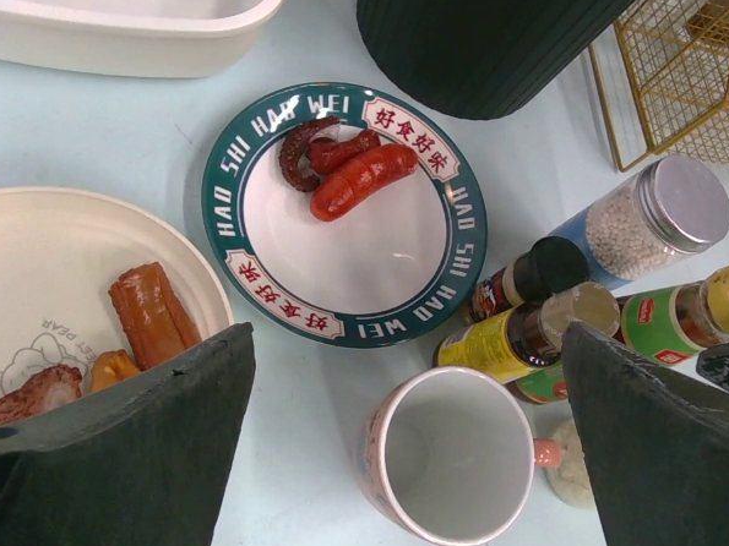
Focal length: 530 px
Q: Quick check: is the end effector to the right of the silver-lidded jar?
A: no
Q: To put the mug at the silver-lidded jar, which way in the frame must it move? Answer with up or down.
A: up
Q: State whether the cream plate @ 10,257 lies to the right or left of the silver-lidded jar as seen in the image.
A: left
Q: In relation to the mug, is the cream plate @ 10,257 right or left in the image?
A: left
Q: Which way, up or down in the image, would the cream plate @ 10,257 have to slide to end up at the mug?
A: down
